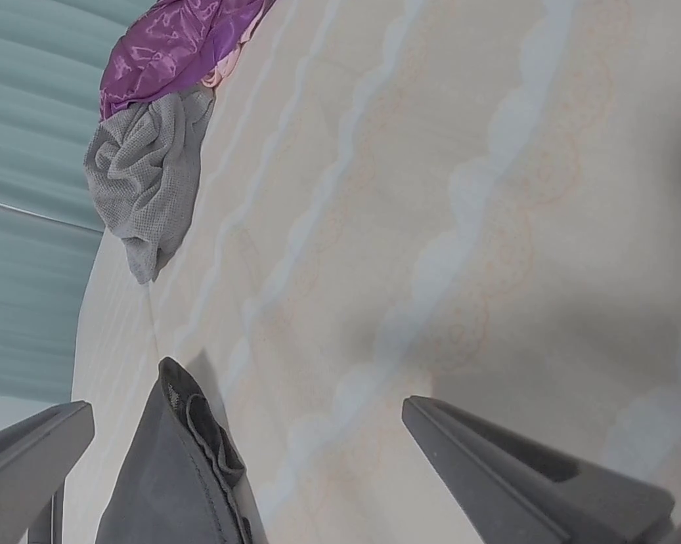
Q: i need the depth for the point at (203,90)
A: About 34.3 cm
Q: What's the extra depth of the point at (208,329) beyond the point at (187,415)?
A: About 4.1 cm
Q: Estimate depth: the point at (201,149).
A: About 33.6 cm
